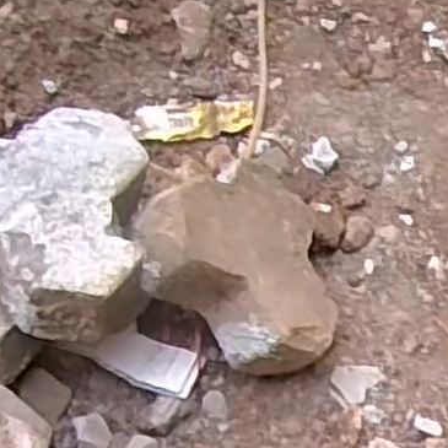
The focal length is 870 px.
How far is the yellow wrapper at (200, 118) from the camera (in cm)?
95.6
